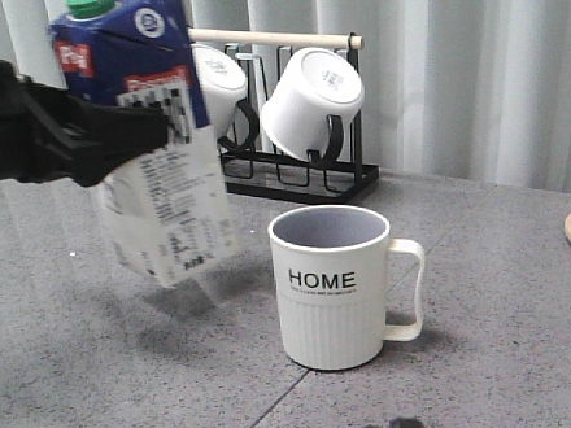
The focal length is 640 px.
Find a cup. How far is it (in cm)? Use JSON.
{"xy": [318, 265], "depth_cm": 40.5}
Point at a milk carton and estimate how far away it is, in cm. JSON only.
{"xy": [125, 55], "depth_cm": 40.3}
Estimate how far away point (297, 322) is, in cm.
43.7
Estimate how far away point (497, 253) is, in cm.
62.8
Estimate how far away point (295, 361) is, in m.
0.460
